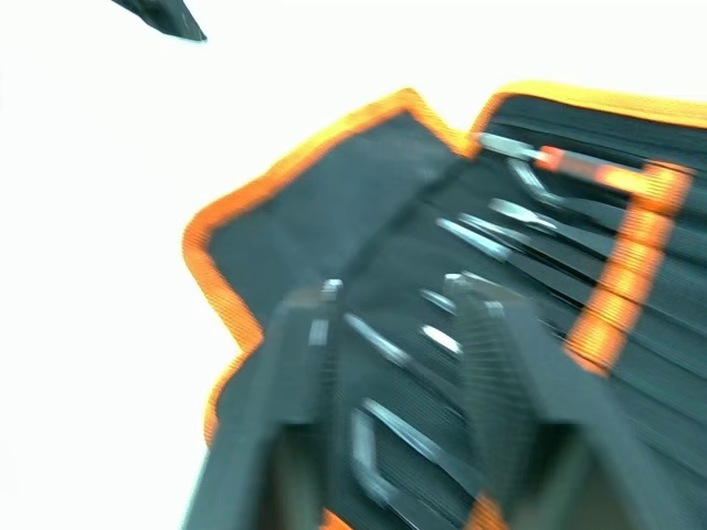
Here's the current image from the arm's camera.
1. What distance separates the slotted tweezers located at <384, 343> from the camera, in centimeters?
Around 15.9 cm.
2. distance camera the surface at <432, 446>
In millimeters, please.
I'd estimate 132 mm.
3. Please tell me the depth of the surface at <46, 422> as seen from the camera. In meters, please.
About 0.151 m from the camera.
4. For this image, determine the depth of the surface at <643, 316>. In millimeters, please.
The surface at <643, 316> sits about 141 mm away.
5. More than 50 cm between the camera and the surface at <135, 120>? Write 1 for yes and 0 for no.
0
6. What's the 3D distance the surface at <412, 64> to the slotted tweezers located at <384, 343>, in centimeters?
approx 21.5 cm
